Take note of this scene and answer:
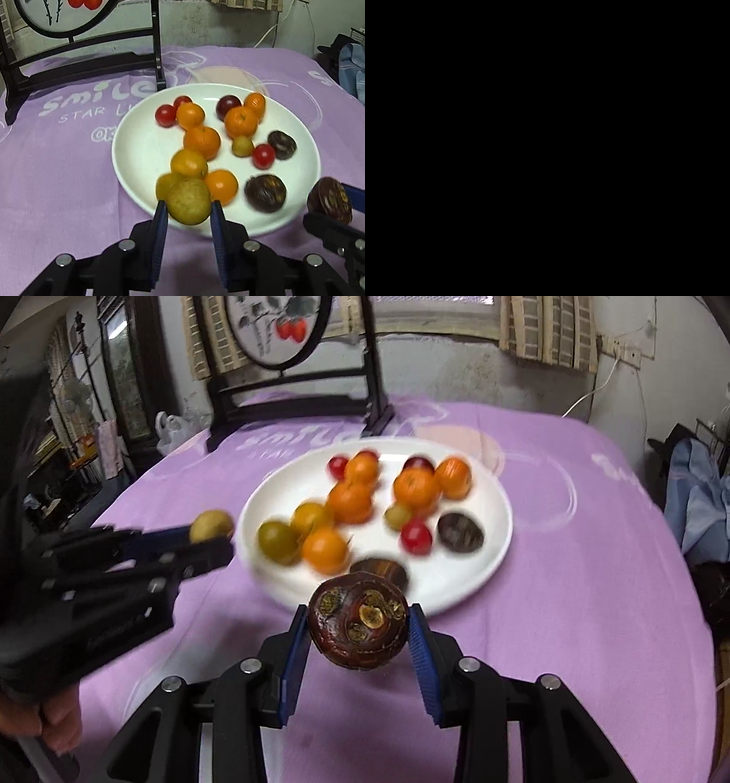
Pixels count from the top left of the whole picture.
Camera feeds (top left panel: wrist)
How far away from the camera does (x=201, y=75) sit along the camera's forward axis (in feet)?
1.323

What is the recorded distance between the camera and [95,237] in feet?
0.612

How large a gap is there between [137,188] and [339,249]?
0.181 meters

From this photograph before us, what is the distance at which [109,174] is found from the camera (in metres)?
0.242

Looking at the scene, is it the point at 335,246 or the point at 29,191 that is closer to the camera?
the point at 335,246

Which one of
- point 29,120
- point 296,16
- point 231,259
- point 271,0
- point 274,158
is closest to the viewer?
point 231,259

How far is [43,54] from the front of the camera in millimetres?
331

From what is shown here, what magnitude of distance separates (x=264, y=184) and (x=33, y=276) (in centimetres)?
26.1

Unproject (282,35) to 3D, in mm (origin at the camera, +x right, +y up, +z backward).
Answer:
(551, 633, -952)

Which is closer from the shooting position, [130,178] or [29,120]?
[130,178]

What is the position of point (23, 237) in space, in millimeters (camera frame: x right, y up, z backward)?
(-185, -102, -175)

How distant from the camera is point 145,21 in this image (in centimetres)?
86.2

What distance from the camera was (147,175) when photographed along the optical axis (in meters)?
0.236

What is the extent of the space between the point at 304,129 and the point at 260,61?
264 mm

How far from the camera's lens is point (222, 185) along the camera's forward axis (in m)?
0.193

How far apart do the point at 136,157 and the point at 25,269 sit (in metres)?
0.191

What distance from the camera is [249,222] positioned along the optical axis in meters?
0.190

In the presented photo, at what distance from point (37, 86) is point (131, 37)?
0.786 ft

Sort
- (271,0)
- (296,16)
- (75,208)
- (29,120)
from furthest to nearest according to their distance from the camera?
(296,16) → (271,0) → (29,120) → (75,208)

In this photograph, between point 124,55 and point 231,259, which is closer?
point 231,259

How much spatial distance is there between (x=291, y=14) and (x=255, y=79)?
0.893m

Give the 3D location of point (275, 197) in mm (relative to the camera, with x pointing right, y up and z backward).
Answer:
(89, -47, -185)

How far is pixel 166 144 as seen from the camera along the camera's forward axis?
27.5 cm
